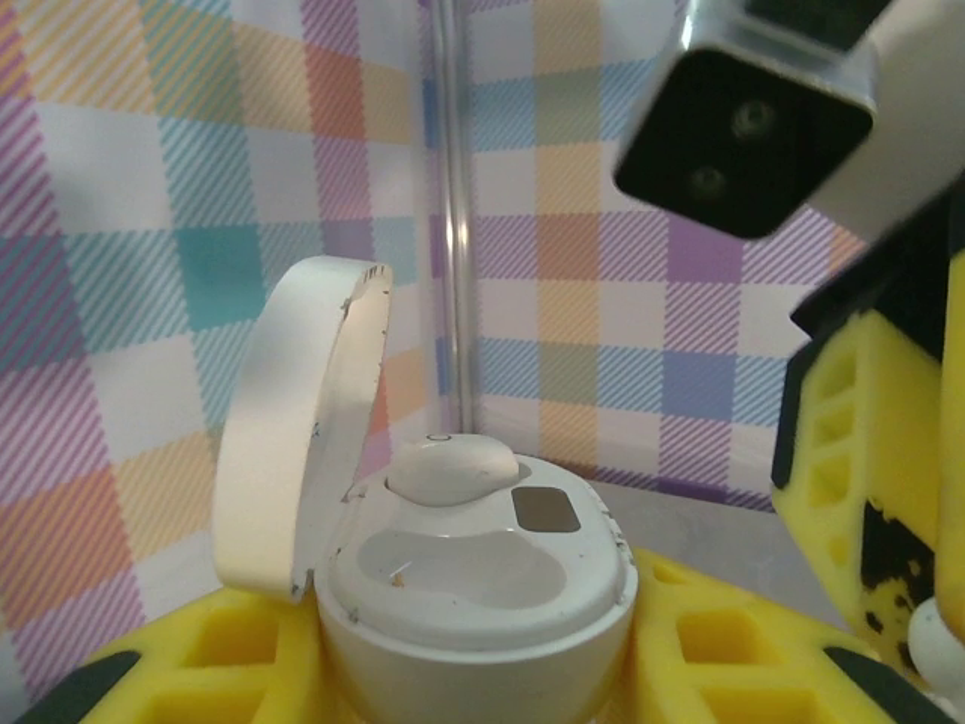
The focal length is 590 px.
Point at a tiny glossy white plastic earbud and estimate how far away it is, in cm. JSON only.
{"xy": [444, 471], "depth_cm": 8.7}
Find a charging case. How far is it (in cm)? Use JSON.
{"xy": [480, 611], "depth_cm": 5.8}
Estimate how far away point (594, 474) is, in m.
0.855
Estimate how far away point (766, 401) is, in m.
0.721
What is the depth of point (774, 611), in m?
0.067
